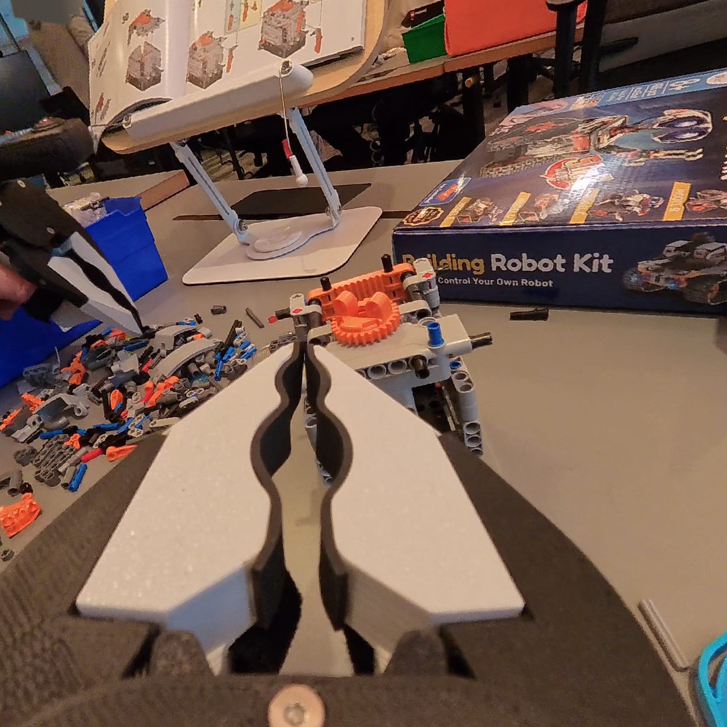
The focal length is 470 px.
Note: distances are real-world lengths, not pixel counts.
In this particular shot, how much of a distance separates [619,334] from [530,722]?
304mm

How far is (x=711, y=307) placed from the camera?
30.7cm

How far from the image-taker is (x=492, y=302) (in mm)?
377

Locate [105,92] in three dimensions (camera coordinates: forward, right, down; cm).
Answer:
(49.8, -28.6, -29.3)

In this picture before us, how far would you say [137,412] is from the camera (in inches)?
14.07

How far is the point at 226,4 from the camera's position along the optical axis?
17.87 inches

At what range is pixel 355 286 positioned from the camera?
0.24 meters

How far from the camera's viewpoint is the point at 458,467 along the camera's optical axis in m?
0.09

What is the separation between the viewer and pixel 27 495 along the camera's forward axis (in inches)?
11.55

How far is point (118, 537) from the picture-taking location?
67mm

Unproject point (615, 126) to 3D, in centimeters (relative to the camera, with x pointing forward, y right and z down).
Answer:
(43.8, 20.2, -19.4)

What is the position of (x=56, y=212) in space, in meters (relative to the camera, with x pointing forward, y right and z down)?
(0.382, -0.268, -0.129)

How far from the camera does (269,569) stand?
0.07m

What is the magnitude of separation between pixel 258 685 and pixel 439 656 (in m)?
0.02
